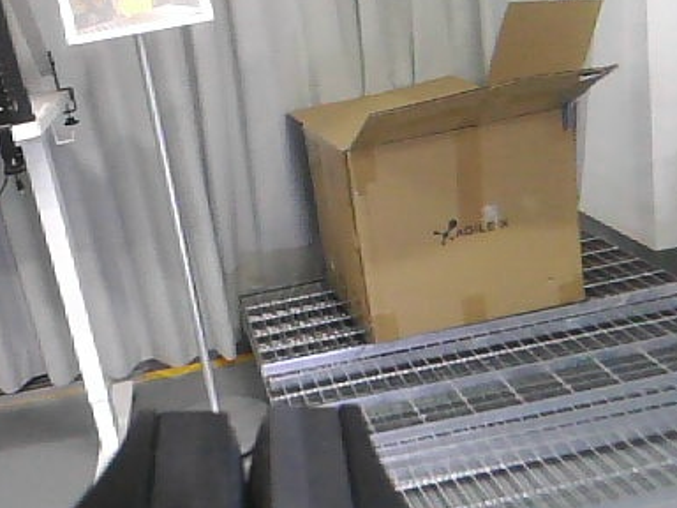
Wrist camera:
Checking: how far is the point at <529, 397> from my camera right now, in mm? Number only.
1851

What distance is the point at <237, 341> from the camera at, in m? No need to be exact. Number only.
2.46

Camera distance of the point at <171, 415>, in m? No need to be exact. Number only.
0.11

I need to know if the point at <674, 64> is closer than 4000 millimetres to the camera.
yes

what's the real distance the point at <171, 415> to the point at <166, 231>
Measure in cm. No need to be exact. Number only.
228

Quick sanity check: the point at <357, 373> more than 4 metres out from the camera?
no

